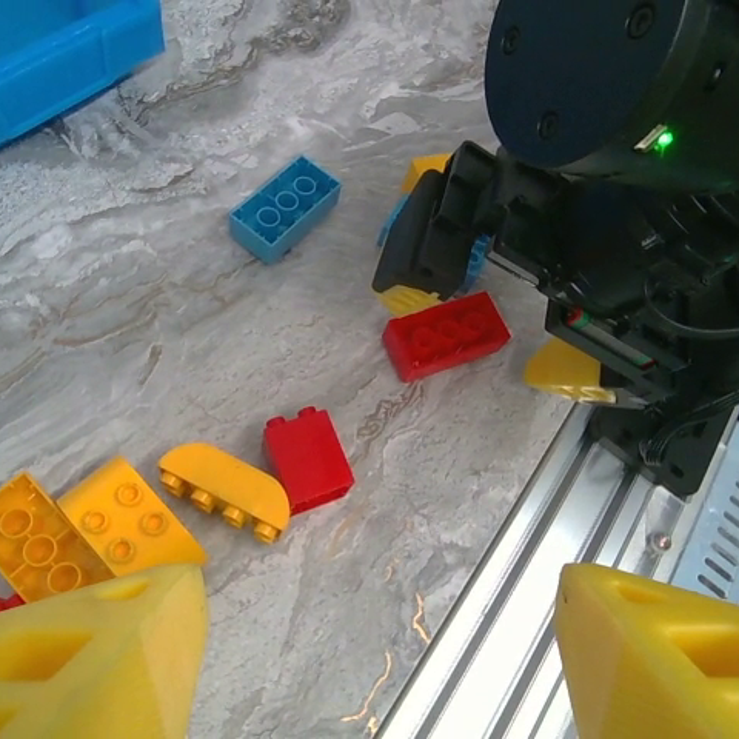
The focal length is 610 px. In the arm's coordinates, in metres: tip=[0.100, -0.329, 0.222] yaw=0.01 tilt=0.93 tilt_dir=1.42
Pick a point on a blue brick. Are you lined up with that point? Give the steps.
Blue brick: at (294, 200)
Going straight down, the gripper lands at: (286, 646)
Offset right in the picture: about -0.012 m
Offset up in the picture: about 0.234 m
Picture right, in the arm's axes = (cos(yaw), sin(yaw)) = (cos(0.01), sin(0.01)) = (1.000, 0.010)
Picture up, in the arm's axes = (-sin(yaw), cos(yaw)) = (-0.010, 1.000)
Move = offset right * picture right + offset up * picture up = -0.012 * (1.000, 0.010) + 0.234 * (-0.010, 1.000) = (-0.014, 0.234) m
New position = tip + move = (0.100, -0.329) + (-0.014, 0.234) = (0.086, -0.095) m
Length of the move = sqrt((-0.014)^2 + 0.234^2) = 0.234 m
Lined up (within 0.02 m)? 0.234 >= 0.02, so no
